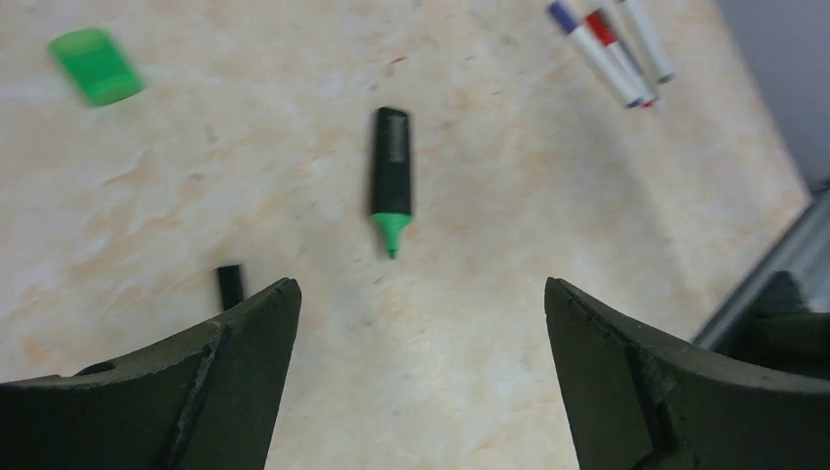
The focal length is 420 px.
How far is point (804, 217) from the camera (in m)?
0.52
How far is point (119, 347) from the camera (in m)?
0.20
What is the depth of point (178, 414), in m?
0.07
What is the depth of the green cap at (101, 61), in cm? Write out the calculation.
Physical size ≈ 2.6 cm
Edges: (74, 80), (118, 50)
Size in the image = √((118 - 74)² + (80 - 50)²) = 53 px
Depth = focal length · physical size / size in the image = 420 · 2.6 / 53 = 20.6 cm
